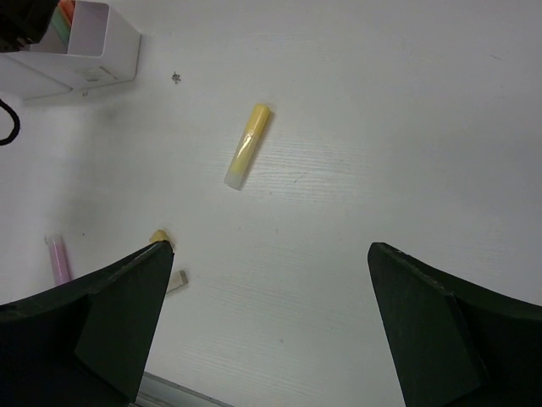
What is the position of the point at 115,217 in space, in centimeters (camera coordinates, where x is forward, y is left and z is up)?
(52.4, 24.0, -2.4)

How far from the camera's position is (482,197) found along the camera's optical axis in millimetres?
351

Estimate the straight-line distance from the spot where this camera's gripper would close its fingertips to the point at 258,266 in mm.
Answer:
284

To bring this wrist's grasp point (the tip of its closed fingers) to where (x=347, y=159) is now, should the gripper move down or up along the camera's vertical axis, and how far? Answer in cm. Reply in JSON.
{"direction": "up", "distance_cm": 7.3}

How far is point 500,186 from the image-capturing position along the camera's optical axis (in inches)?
13.65

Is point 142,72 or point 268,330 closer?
point 268,330

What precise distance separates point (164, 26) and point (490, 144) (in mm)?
518

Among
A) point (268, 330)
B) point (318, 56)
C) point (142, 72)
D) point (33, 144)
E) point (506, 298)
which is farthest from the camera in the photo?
point (33, 144)

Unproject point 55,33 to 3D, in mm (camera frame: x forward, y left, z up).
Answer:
(519, 335, 265)

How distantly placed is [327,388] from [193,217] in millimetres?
274

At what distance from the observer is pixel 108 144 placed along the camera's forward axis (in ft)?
1.83

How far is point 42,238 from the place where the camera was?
0.57 m

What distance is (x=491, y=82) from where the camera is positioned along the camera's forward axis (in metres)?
0.37

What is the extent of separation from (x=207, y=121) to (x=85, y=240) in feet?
0.91

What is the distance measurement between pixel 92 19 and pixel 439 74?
0.52 metres

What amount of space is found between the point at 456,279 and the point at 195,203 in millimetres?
412

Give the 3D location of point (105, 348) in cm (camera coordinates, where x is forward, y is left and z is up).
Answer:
(9.2, 4.6, -4.1)

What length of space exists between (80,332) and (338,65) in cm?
43.6

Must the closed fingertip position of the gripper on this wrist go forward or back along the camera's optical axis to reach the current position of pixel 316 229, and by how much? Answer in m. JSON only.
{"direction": "forward", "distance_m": 0.260}

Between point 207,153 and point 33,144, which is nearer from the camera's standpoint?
point 207,153

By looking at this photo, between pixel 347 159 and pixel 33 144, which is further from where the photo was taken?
pixel 33 144

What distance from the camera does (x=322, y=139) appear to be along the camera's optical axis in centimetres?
42.6

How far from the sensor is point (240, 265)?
0.43 m

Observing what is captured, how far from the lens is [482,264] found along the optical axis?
341 millimetres

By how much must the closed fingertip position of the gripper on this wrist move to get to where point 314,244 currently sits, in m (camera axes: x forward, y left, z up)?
(0.257, -0.056, -0.031)

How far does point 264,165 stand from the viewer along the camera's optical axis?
17.65 inches

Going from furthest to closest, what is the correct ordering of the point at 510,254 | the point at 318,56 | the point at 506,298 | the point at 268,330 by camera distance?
the point at 318,56 > the point at 268,330 > the point at 510,254 > the point at 506,298
